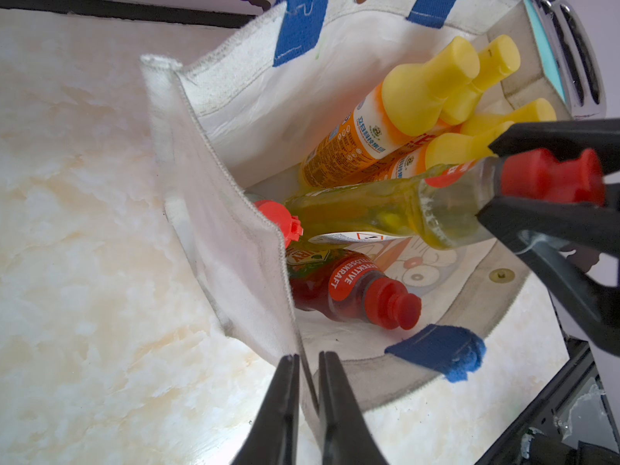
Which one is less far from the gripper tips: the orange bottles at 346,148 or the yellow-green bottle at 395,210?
The yellow-green bottle.
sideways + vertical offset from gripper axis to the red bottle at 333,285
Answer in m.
Right: 0.019 m; down: 0.032 m.
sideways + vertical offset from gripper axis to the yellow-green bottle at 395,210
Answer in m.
Right: 0.050 m; up: 0.028 m.
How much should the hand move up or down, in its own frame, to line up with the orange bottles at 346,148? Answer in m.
Up: 0.032 m.
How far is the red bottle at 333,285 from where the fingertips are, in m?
About 0.090 m.
